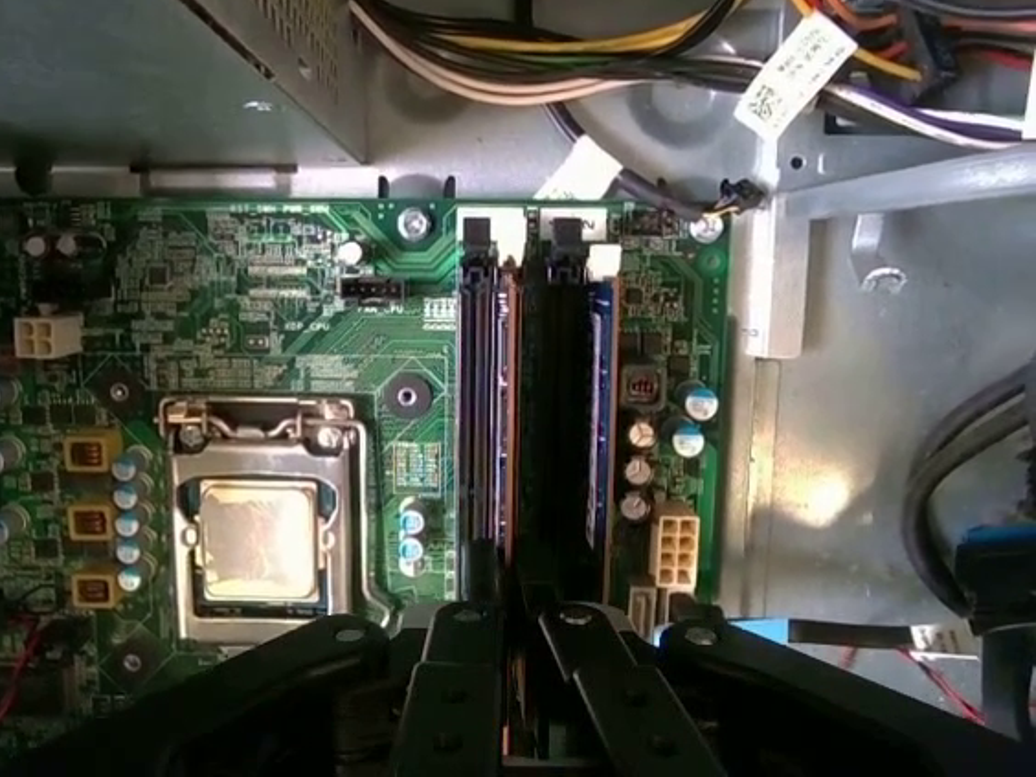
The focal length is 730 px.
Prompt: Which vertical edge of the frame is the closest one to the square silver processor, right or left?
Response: left

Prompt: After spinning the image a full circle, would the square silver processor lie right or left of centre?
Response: left

